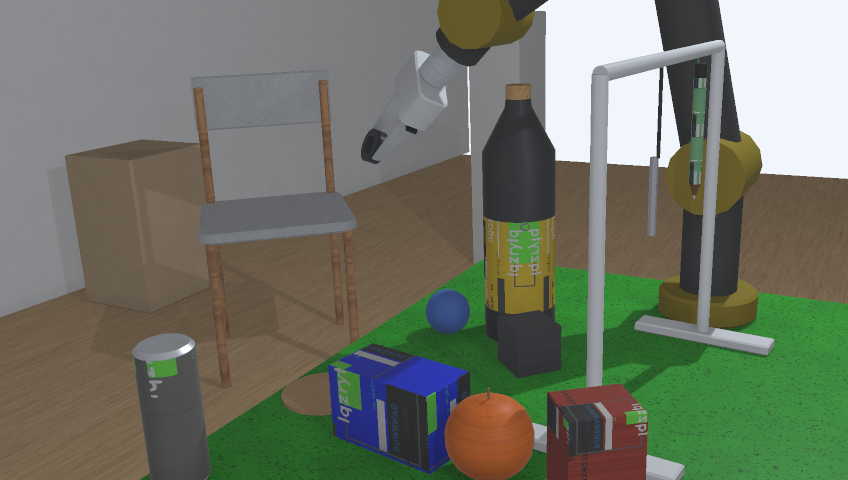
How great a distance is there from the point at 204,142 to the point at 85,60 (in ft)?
3.186

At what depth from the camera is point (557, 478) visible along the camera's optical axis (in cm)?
49.9

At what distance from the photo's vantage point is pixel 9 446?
2144mm

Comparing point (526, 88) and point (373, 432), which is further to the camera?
point (526, 88)

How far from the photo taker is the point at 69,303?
124.84 inches

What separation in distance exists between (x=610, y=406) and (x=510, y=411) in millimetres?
250

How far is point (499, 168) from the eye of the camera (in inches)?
38.56

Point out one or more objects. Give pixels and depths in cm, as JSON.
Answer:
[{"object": "ball", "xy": [447, 311], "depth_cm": 104.3}]

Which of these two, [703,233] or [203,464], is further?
[703,233]

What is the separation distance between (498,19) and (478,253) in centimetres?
237.4

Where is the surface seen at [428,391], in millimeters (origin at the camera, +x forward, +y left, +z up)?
(749, -4, -135)

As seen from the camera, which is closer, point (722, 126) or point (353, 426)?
point (353, 426)

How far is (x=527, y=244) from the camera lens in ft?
3.268

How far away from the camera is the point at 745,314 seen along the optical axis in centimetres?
105.4

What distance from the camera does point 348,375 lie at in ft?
2.615

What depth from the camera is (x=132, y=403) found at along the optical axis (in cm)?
235.0

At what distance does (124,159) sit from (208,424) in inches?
44.26

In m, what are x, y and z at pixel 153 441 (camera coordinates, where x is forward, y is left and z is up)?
(0.733, 0.236, -0.176)
